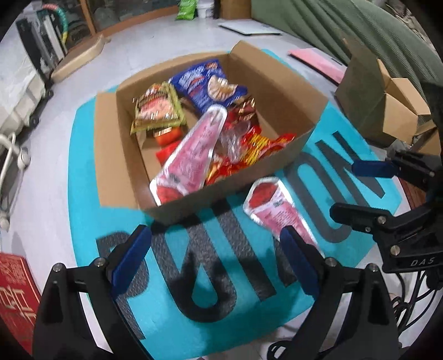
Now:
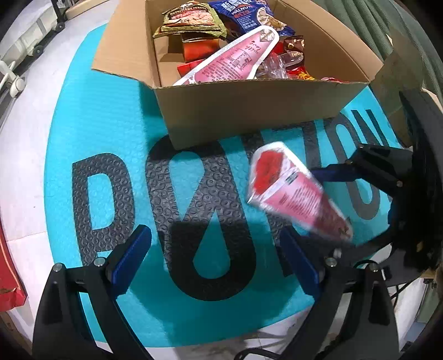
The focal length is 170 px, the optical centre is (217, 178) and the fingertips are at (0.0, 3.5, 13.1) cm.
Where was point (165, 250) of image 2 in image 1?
[172, 293]
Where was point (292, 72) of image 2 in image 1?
[246, 138]
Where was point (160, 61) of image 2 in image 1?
[142, 149]
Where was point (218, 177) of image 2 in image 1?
[199, 240]
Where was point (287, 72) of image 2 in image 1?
[241, 141]
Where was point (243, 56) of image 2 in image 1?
[199, 145]
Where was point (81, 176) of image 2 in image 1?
[105, 248]
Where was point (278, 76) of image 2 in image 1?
[232, 149]
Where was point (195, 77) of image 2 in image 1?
[168, 169]
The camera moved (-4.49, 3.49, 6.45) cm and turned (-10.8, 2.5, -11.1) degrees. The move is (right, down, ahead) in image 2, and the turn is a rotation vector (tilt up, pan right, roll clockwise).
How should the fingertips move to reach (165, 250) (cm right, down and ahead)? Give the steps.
In image 1: (172, 293)
Lens distortion: too large to triangulate
Depth ≈ 13.8 cm
Right of the camera ≈ -4.6 cm
Down from the camera ≈ 6.4 cm
From the fingertips = (right, down, depth) − fingertips = (-4.6, 6.4, 13.8) − (0.0, 3.5, 13.1) = (-4.6, 2.9, 0.7) cm
If I closed now, would that point be between the fingertips? no
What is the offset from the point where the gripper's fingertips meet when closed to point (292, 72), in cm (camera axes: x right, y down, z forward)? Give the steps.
In image 1: (246, 138)
Lens distortion: too large to triangulate
Depth ≈ 16.3 cm
Right of the camera ≈ 9.2 cm
Down from the camera ≈ -13.0 cm
From the fingertips = (right, down, depth) − fingertips = (9.2, -13.0, 16.3) − (0.0, 3.5, 13.1) = (9.2, -16.5, 3.2) cm
If I closed now, would that point be between the fingertips? no
